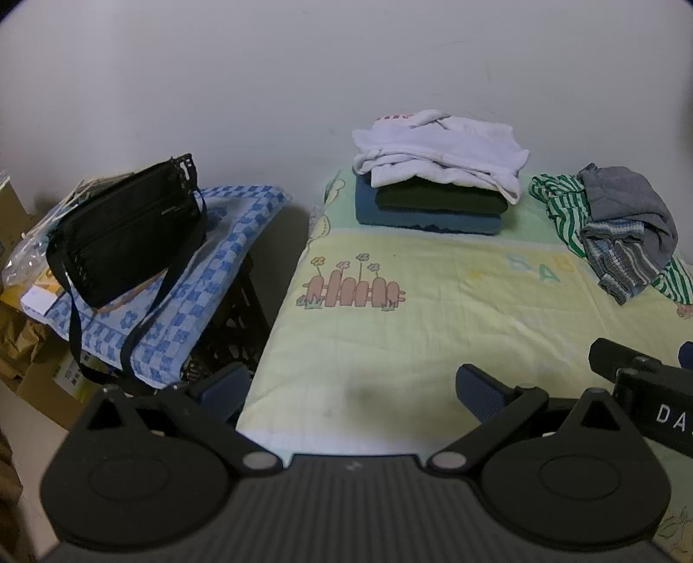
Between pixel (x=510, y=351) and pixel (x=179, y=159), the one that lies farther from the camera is pixel (x=179, y=159).
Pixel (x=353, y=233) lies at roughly 0.479m from the camera.
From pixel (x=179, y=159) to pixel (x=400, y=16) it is 0.439m.
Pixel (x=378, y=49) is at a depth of 0.456m.
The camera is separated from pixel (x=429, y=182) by 0.413m.
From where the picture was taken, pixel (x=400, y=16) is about 0.404m away.
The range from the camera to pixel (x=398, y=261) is 0.434m.
